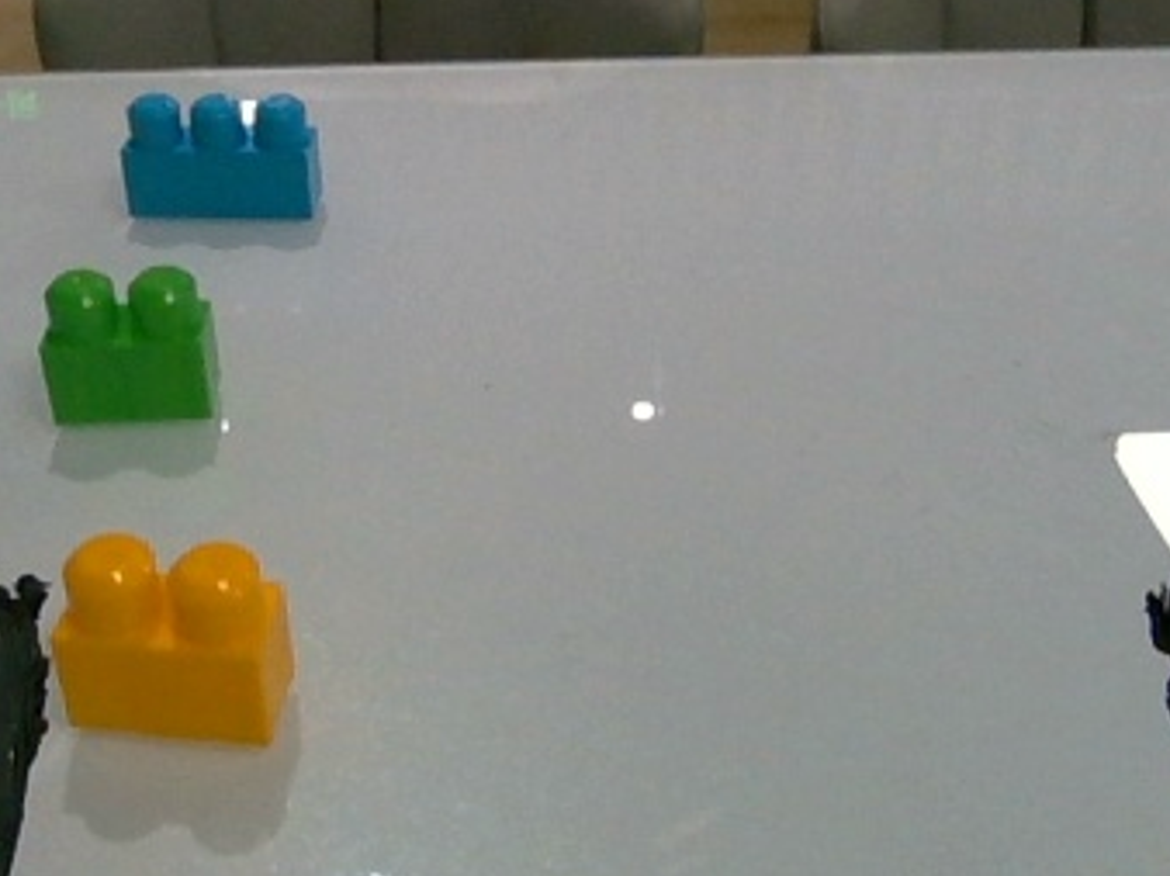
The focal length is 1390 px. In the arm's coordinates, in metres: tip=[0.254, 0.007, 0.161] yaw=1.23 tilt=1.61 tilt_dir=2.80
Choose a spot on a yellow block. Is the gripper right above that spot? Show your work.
Yellow block: at (174, 638)
Spot straight below the gripper: below the image
Gap right in the image ≈ -0.079 m
Gap up in the image ≈ 0.221 m
Image right, in the arm's axes = (cos(yaw), sin(yaw)) = (cos(1.23), sin(1.23)) = (0.334, 0.942)
Image up, in the arm's axes = (-sin(yaw), cos(yaw)) = (-0.942, 0.334)
Move = gap right * image right + gap up * image up = -0.079 * (0.334, 0.942) + 0.221 * (-0.942, 0.334) = (-0.235, -0.001) m
Target = tip + move = (0.254, 0.007) + (-0.235, -0.001) = (0.019, 0.006) m
Length of the move = sqrt((-0.235)^2 + (-0.001)^2) = 0.235 m
Lined up (within 0.02 m)? 0.235 >= 0.02, so no
